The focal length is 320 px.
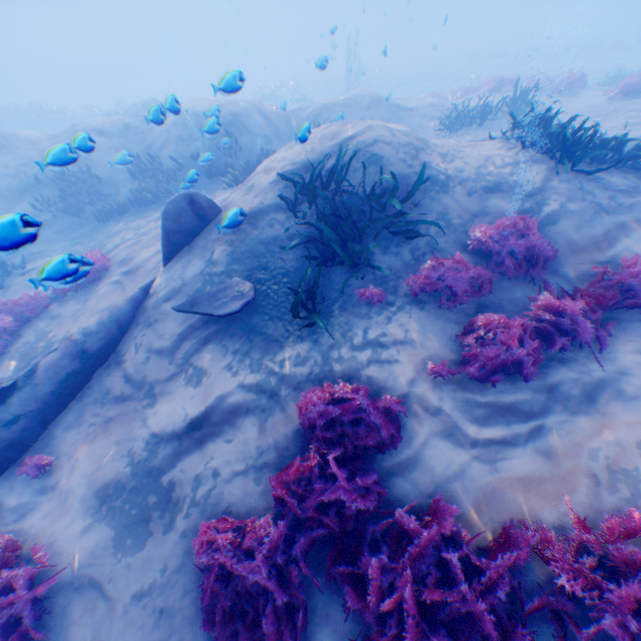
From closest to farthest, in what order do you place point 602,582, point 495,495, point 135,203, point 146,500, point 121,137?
1. point 602,582
2. point 495,495
3. point 146,500
4. point 135,203
5. point 121,137

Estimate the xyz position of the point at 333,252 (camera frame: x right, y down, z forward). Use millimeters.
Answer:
(222, -1199, 5684)

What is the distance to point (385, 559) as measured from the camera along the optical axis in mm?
3295

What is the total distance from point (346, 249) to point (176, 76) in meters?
86.3

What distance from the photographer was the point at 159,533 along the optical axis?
4.33 meters

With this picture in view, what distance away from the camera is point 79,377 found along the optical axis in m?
6.02

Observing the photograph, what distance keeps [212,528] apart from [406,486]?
2.39 meters

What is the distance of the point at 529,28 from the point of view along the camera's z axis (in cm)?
5847

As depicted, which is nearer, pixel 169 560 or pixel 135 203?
pixel 169 560

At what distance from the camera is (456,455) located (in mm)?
3873

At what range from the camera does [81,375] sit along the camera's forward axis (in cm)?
604

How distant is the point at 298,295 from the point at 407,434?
247 centimetres

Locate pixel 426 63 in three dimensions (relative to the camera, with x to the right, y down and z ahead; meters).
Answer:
(12.91, -31.39, 39.16)

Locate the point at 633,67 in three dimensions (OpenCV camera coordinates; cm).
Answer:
(2376, -1920, 2433)

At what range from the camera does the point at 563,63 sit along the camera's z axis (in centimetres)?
2883

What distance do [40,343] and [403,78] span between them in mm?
41109

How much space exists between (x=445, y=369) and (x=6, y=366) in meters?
9.33

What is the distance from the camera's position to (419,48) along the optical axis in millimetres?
54062

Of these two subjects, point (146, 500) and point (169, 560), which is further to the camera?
point (146, 500)

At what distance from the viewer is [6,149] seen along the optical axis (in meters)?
12.8

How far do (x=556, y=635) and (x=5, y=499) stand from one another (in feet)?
24.5

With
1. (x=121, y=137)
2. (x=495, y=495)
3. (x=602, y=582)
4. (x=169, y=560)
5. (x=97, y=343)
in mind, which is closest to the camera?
(x=602, y=582)

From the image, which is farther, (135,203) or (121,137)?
(121,137)
